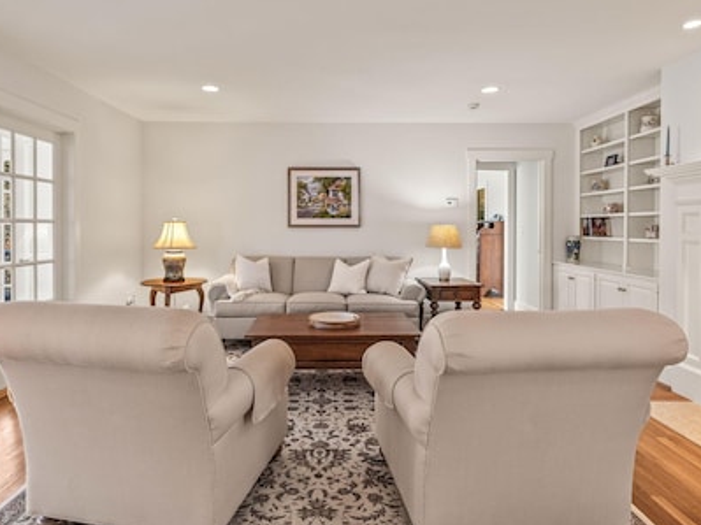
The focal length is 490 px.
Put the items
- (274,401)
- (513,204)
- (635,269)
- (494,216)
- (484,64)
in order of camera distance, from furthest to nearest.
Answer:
(494,216), (513,204), (635,269), (484,64), (274,401)

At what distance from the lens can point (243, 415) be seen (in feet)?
6.13

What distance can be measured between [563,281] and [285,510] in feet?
14.7

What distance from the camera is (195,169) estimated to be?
18.7 feet

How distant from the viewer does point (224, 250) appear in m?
5.80

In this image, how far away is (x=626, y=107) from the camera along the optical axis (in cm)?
475

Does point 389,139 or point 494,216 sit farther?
point 494,216

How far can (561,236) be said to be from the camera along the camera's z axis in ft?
19.4

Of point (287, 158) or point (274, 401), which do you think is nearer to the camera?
point (274, 401)

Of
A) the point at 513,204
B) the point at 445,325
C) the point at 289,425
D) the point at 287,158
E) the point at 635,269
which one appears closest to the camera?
the point at 445,325

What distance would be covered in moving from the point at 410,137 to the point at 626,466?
4555mm

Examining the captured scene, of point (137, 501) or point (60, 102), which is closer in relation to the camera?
point (137, 501)

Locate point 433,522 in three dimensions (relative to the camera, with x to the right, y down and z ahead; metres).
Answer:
(0.28, 0.87, 1.73)

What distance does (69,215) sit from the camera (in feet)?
13.9

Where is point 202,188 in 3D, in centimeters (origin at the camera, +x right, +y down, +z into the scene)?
(-175, -89, 573)

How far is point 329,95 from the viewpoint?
4.54 metres

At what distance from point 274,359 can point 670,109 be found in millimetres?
3535

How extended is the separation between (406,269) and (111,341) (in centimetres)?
398

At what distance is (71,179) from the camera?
4212 mm

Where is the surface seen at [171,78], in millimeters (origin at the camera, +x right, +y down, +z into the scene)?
(-1503, -1554, 3980)

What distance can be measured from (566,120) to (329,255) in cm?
320

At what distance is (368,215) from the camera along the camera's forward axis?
5.83 metres

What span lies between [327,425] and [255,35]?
8.13ft
